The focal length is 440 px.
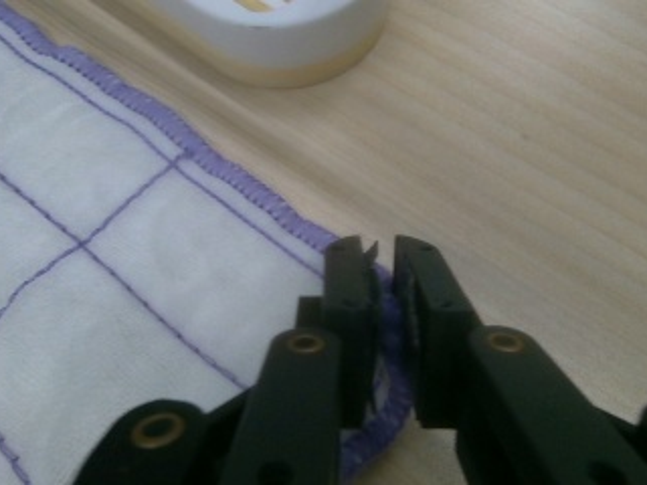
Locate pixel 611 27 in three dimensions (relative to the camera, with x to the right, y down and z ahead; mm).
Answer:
(94, -71, 140)

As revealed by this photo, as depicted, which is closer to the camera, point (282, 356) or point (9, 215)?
point (282, 356)

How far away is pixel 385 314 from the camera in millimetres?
88

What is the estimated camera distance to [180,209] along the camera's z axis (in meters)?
0.125

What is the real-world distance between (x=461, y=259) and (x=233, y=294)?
0.061 metres

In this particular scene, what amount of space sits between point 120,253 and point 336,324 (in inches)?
2.99

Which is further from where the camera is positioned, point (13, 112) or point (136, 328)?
point (13, 112)

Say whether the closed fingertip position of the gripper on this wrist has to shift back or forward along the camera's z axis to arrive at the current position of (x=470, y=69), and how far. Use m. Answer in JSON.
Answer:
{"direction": "forward", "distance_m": 0.025}

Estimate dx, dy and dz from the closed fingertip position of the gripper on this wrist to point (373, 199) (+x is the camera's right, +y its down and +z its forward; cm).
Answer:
(0.2, -1.9, 1.2)

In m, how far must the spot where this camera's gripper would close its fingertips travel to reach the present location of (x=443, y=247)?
0.022

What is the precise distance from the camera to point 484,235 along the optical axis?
0.390ft

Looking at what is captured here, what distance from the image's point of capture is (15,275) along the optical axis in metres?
0.122

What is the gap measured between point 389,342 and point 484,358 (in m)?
0.026

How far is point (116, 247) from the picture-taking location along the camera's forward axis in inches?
4.83

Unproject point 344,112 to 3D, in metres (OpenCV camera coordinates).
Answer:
(0.007, -0.040, 0.134)

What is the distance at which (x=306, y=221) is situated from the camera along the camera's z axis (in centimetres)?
12.2

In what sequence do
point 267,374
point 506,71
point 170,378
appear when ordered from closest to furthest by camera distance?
1. point 267,374
2. point 170,378
3. point 506,71

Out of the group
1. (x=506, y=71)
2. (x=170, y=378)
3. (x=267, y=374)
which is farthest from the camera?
(x=506, y=71)

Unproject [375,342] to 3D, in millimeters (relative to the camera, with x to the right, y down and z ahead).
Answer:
(9, 18, 80)

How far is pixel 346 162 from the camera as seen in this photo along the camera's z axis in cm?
12.8

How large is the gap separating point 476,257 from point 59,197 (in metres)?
0.119

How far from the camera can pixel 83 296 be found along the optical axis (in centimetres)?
11.9

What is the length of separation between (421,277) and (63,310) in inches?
3.74

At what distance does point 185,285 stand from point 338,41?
81 mm

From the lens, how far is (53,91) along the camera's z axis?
0.462 ft

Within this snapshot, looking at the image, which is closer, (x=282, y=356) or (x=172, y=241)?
(x=282, y=356)

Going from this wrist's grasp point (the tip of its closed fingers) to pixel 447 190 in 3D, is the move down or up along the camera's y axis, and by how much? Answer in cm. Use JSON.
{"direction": "up", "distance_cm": 2.1}
